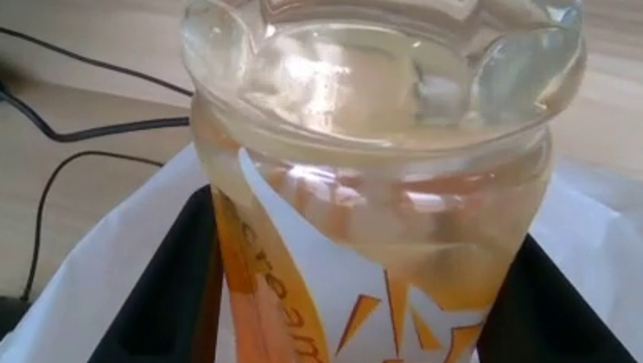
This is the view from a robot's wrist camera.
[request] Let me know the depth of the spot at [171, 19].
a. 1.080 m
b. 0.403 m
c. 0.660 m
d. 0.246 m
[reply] b. 0.403 m
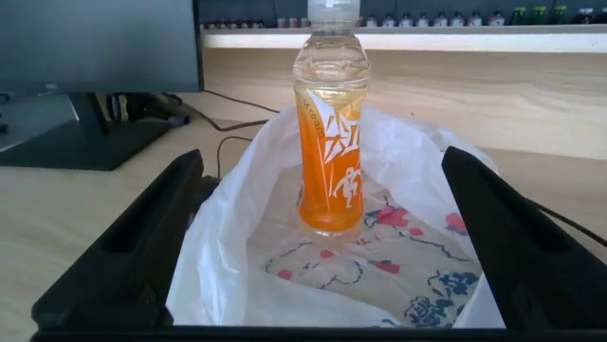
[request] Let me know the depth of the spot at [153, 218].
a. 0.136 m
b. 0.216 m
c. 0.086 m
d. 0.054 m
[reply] c. 0.086 m
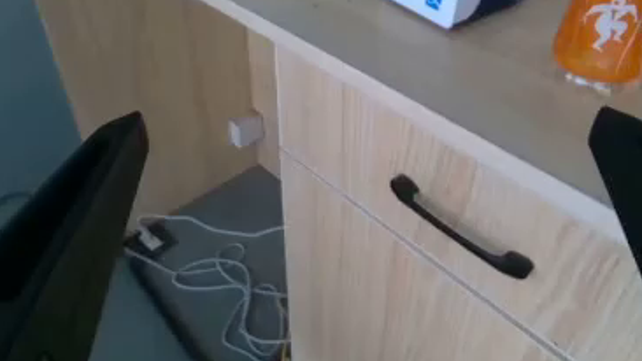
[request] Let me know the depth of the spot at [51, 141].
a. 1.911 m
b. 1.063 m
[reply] a. 1.911 m
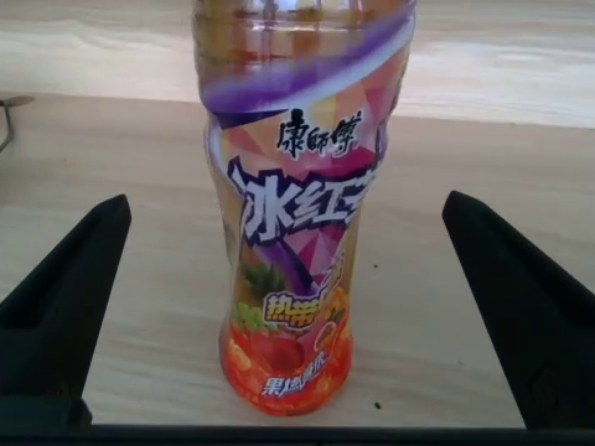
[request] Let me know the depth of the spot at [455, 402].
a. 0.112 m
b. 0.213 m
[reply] b. 0.213 m
